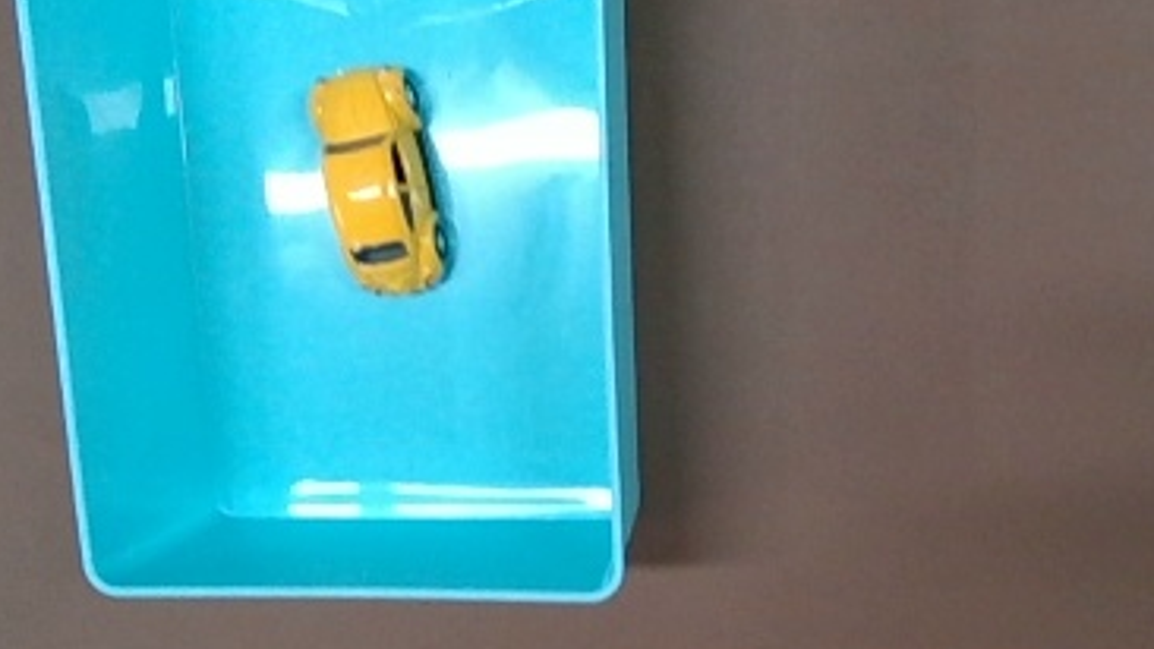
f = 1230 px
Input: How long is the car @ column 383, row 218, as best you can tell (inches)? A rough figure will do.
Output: 4in
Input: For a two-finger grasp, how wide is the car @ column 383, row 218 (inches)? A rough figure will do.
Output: 2in
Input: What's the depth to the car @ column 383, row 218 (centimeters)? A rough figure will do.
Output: 56cm
